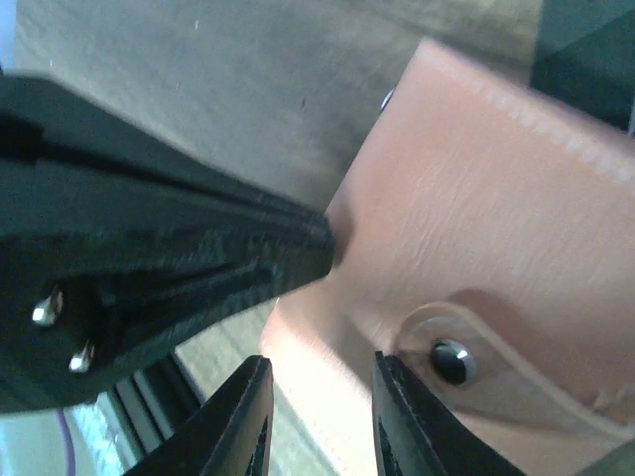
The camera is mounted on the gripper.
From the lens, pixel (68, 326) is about 8.0 centimeters away.
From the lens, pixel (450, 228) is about 8.1 centimeters away.
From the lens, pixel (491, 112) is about 7.6 centimeters away.
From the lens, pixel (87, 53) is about 26.5 centimeters away.
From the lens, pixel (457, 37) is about 9.7 centimeters away.
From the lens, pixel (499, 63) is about 9.1 centimeters away.
